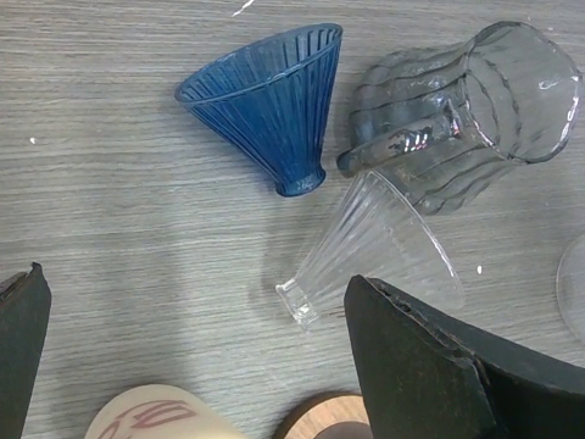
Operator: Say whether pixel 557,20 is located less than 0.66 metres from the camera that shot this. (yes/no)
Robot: yes
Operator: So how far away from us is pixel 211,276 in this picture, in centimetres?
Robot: ~30.8 centimetres
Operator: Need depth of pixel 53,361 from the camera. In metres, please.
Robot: ~0.265 metres
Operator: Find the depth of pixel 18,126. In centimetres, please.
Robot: ~27.0 centimetres
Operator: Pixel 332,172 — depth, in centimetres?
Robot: ~35.0 centimetres
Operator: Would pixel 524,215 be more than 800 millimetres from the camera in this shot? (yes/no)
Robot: no
